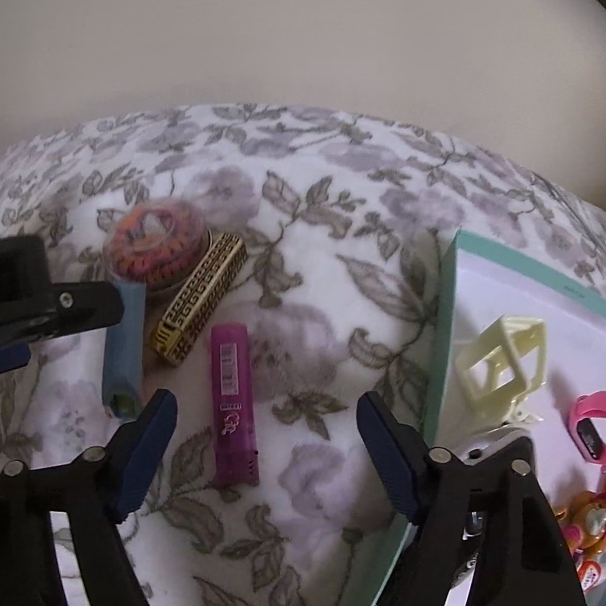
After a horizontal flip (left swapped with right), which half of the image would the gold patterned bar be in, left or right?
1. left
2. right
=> 2
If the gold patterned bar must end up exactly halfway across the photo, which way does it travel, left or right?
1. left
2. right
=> 2
